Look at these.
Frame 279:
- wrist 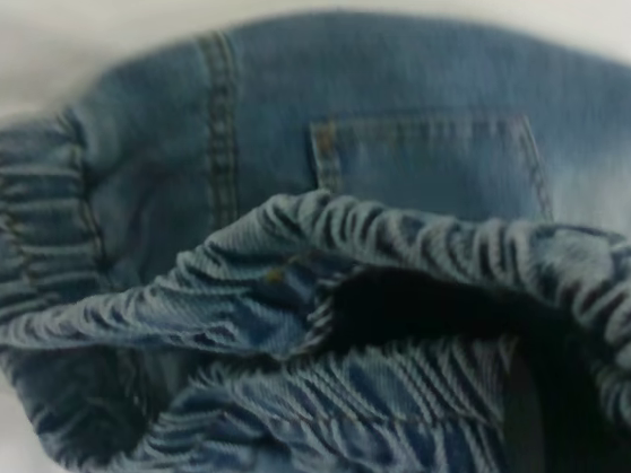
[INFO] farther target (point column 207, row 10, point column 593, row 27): point column 593, row 27
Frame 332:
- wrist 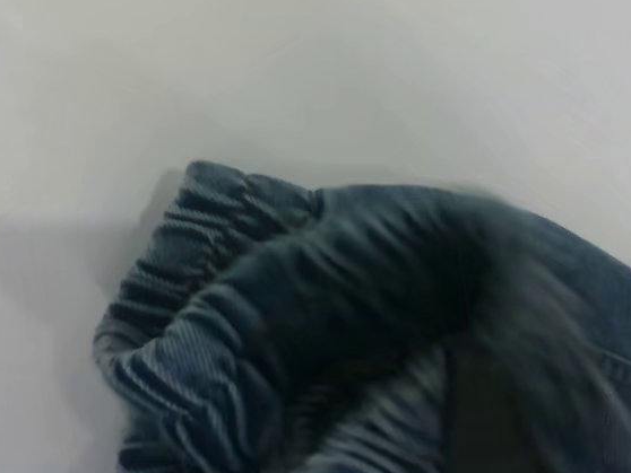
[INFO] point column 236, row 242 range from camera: 189 millimeters
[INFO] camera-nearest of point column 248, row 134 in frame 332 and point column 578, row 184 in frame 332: point column 248, row 134 in frame 332
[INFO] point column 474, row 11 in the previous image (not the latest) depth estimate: 310 millimeters
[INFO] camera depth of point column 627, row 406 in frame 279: 104 millimeters
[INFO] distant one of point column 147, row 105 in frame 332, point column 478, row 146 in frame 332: point column 478, row 146 in frame 332
